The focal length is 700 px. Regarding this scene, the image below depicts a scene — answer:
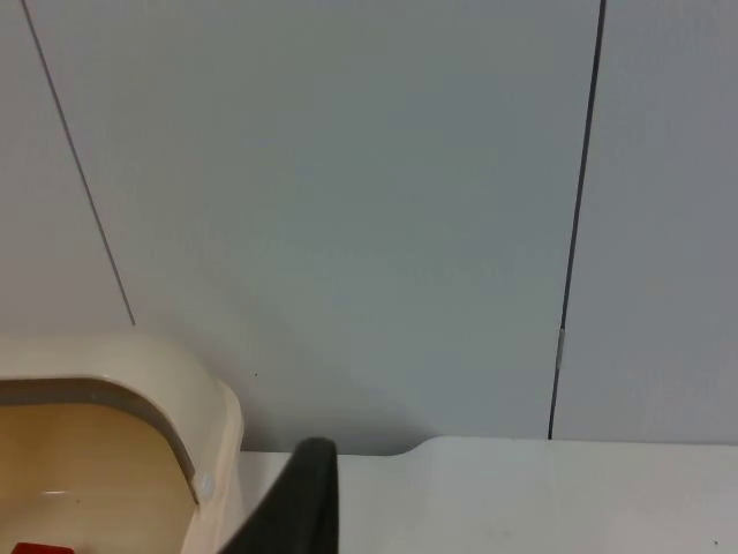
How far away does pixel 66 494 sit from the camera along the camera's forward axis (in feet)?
2.268

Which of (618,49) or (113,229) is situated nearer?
(618,49)

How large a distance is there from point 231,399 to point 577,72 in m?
0.369

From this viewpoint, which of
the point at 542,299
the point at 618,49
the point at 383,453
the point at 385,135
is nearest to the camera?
the point at 618,49

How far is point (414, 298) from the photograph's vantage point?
615mm

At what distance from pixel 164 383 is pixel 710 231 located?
42.2cm

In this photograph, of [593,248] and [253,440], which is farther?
[253,440]

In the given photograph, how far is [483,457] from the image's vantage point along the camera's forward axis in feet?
2.318

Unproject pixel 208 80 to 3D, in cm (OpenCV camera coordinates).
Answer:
(-11.5, -15.6, 50.7)

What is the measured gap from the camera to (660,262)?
56.7 centimetres

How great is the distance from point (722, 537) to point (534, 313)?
9.98 inches

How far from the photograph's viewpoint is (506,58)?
474 mm

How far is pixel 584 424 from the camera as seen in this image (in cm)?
69.5

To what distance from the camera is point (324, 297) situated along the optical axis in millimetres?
625

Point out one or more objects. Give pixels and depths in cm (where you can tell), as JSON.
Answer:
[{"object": "box", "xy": [174, 387], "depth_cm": 49.8}, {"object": "red block", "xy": [21, 547]}]

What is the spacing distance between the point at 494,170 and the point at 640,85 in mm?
112

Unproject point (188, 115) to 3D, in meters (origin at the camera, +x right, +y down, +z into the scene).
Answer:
(-0.134, -0.135, 0.527)

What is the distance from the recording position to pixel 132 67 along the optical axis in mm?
508
